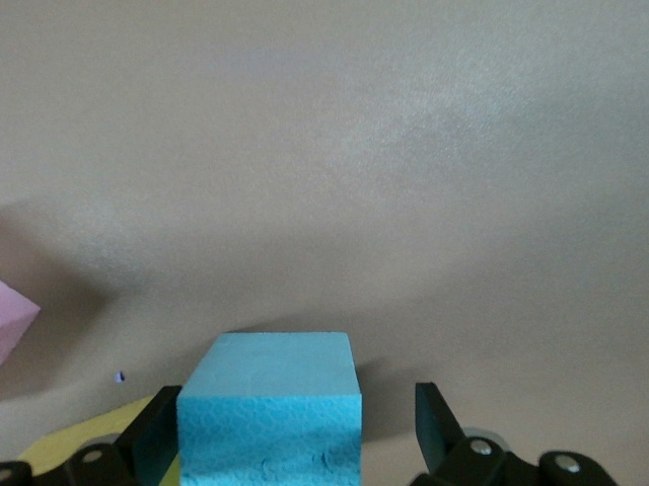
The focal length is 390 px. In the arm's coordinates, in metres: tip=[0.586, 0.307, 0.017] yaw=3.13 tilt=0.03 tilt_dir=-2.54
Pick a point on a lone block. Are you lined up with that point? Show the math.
Lone block: at (271, 405)
Where the gripper would land: (301, 387)
Gap right in the picture ~ -0.008 m
Gap up in the picture ~ 0.014 m (as if seen from straight overhead; perspective puts the point's pixel below the landing spot)
Picture right, in the arm's axes = (cos(yaw), sin(yaw)) = (cos(3.13), sin(3.13)) = (-1.000, 0.012)
Picture up, in the arm's axes = (-sin(yaw), cos(yaw)) = (-0.012, -1.000)
Move = gap right * picture right + gap up * picture up = -0.008 * (-1.000, 0.012) + 0.014 * (-0.012, -1.000) = (0.008, -0.014) m
Goal = tip + move = (0.586, 0.307) + (0.008, -0.014) = (0.594, 0.293) m
Length of the move = sqrt(0.008**2 + (-0.014)**2) = 0.016 m
Lined up (within 0.02 m)? 0.016 < 0.02, so yes
